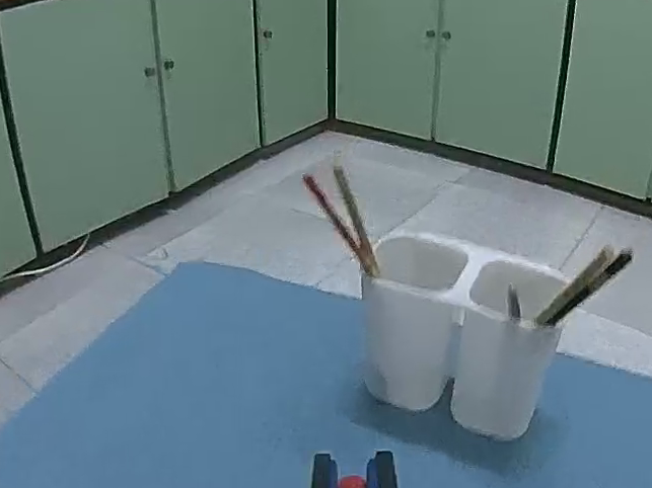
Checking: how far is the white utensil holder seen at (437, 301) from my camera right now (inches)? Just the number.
16.9
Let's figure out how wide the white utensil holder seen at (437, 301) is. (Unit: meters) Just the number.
0.143
